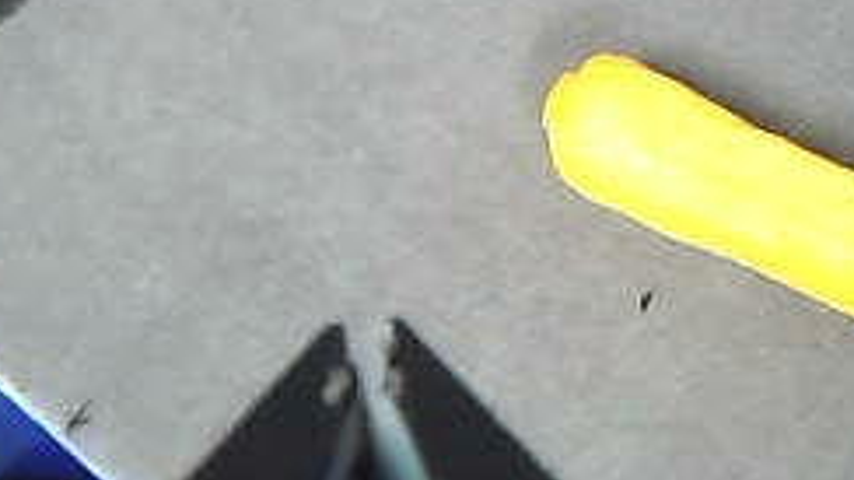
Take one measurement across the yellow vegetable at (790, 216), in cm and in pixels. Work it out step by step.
Actual size ≈ 3.4 cm
Edge pixels: (764, 275), (820, 154)
Apparent size = sqrt((820 - 764)^2 + (275 - 154)^2) = 133 px
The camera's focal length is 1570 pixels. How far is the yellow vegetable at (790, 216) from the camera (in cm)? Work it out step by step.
Distance = focal length * actual size / apparent size = 1570 * 3.4 / 133 = 40.1 cm
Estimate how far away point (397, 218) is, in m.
0.45
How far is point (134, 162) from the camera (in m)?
0.47
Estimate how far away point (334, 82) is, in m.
0.47
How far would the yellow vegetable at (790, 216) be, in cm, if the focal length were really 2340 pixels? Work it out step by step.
Distance = focal length * actual size / apparent size = 2340 * 3.4 / 133 = 59.8 cm
